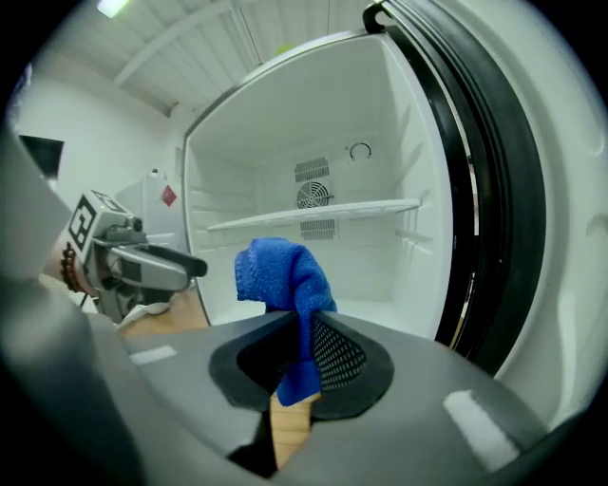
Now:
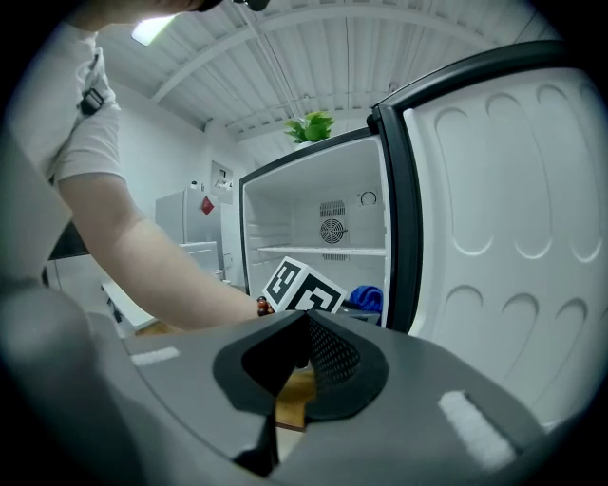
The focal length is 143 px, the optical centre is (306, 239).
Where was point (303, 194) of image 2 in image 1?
[272, 154]
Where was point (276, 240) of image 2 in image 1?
[236, 216]
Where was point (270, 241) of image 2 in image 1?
[226, 217]
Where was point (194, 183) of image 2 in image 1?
[155, 171]
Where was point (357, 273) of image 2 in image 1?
[352, 254]
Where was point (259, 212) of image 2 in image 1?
[210, 176]
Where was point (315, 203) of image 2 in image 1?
[289, 166]
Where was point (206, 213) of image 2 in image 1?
[168, 204]
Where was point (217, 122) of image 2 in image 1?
[183, 107]
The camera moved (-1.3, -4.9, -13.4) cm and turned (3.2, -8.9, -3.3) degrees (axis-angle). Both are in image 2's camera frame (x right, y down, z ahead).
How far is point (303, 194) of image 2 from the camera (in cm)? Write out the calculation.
Match in image 1: (272, 154)
Lens distortion: too large to triangulate
Depth: about 50.0 cm
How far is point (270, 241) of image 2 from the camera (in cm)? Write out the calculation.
Match in image 1: (226, 217)
Lens distortion: too large to triangulate
Depth: about 47.5 cm
